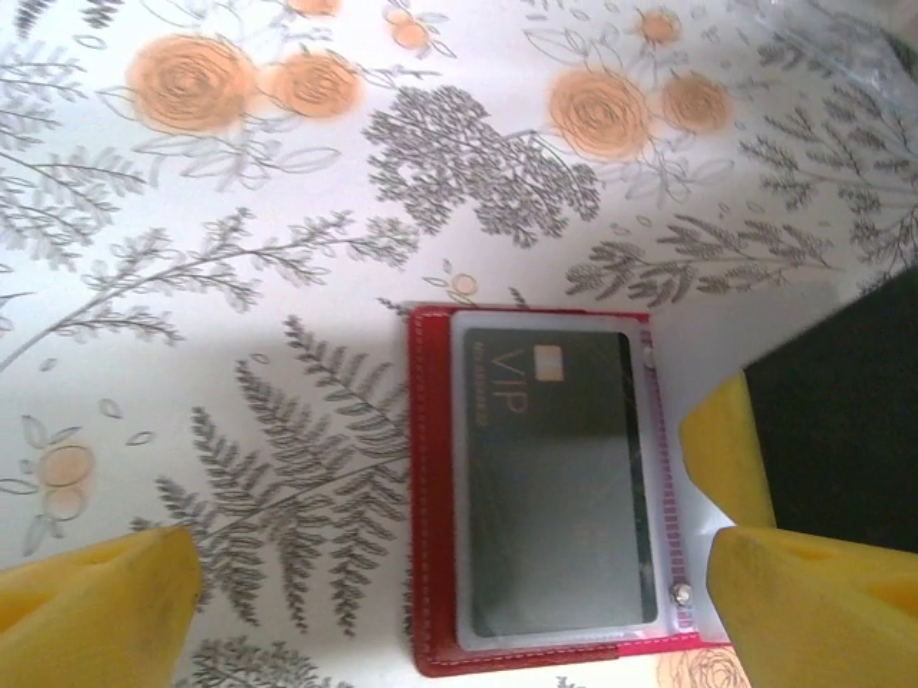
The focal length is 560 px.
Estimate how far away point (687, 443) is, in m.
0.14
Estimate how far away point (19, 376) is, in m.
0.16
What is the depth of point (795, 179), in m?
0.22
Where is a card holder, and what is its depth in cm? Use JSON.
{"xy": [445, 652], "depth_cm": 14.8}
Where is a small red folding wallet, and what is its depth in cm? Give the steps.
Location: (547, 545)
Edge pixels: (412, 493), (669, 466)
Apparent size = √((669 - 412)² + (493 - 466)²) = 258 px
Real size ≈ 7.8 cm
Depth = focal length × real size / apparent size = 560 × 7.8 / 258 = 16.9 cm
